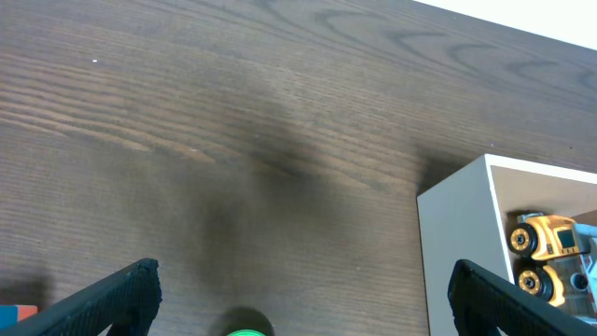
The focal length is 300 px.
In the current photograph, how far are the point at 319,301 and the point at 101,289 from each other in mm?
219

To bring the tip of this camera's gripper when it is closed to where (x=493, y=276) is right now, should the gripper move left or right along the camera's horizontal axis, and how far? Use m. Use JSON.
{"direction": "right", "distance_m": 0.053}

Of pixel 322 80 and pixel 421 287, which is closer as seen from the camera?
pixel 421 287

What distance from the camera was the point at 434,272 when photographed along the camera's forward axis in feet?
0.902

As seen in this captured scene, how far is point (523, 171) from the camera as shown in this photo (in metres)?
0.246

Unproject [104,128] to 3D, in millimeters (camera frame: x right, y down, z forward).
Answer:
(-188, -39, 288)

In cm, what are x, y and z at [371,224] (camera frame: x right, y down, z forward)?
(7.0, 5.6, 30.6)

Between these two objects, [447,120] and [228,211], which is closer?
[228,211]

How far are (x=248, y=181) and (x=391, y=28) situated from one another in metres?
0.325

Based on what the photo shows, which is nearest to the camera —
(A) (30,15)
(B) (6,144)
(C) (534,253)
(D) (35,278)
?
(D) (35,278)

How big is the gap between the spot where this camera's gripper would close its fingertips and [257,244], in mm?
185

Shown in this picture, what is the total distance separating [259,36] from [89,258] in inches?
11.87

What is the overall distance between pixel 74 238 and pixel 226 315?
5.43 inches

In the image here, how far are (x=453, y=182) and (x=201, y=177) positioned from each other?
0.232 m

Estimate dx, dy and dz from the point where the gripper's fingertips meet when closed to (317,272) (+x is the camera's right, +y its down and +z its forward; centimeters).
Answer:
(1.5, 6.0, 17.9)

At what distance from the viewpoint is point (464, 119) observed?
39.9cm

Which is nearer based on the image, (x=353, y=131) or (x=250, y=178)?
(x=250, y=178)

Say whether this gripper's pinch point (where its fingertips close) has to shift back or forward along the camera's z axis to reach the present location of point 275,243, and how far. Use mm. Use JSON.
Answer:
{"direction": "forward", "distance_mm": 182}

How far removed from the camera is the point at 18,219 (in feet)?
0.787

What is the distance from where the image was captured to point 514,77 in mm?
464

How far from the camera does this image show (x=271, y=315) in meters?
0.251

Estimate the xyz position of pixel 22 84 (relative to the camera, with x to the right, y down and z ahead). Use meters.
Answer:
(-0.268, -0.081, 0.289)

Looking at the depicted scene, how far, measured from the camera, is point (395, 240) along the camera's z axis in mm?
304

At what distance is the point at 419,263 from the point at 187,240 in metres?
0.220

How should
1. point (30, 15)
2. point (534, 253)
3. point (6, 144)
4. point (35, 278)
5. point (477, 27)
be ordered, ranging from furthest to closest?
point (477, 27) > point (30, 15) > point (534, 253) > point (6, 144) > point (35, 278)

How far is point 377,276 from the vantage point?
0.932 ft

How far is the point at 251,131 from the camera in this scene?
321 mm
